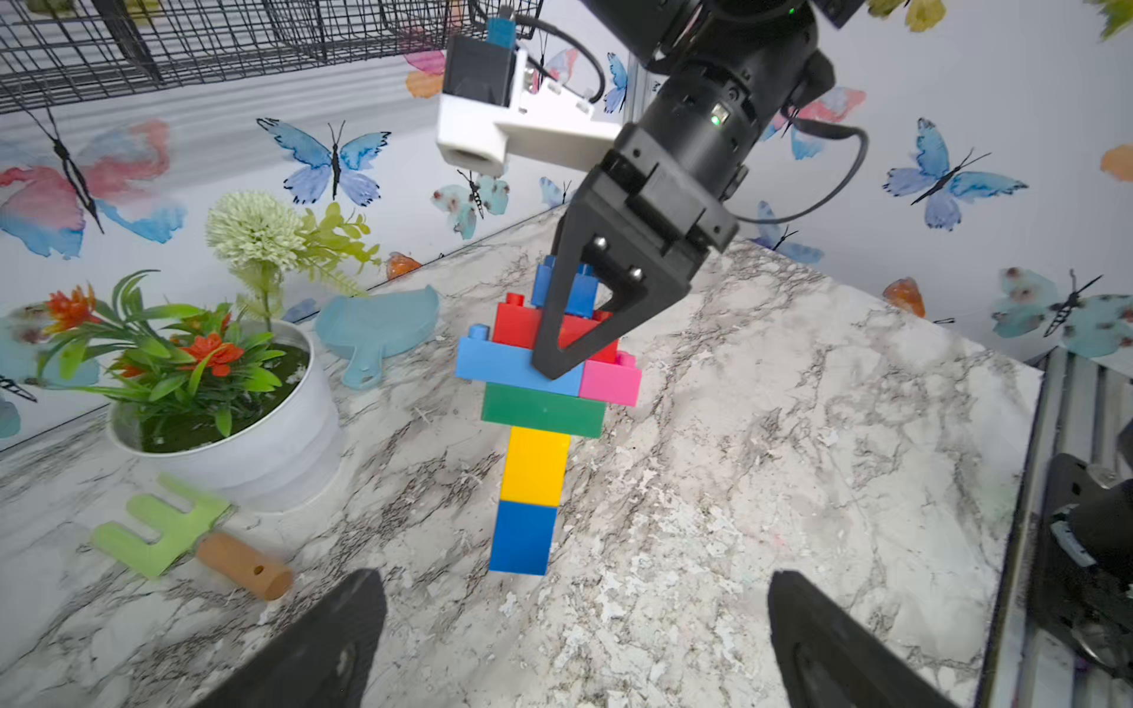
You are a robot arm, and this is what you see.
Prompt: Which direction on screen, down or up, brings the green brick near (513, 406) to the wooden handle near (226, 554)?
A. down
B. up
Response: A. down

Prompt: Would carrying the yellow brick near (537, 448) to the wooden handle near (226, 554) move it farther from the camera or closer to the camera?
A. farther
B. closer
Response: A. farther

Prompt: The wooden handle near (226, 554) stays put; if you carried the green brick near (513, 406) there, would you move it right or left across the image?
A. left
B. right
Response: A. left

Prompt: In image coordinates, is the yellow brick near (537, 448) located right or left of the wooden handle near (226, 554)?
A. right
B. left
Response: A. right

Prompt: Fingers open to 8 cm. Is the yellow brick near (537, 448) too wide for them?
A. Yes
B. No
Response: B. No

